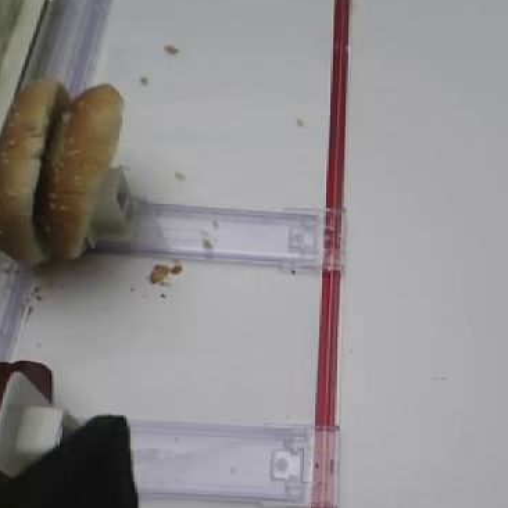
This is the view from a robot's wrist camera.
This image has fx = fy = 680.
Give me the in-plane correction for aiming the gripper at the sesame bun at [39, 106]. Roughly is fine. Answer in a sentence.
Correction is 13 cm left and 4 cm up.
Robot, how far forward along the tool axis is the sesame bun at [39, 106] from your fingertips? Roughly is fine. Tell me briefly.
22 cm in the pointing direction.
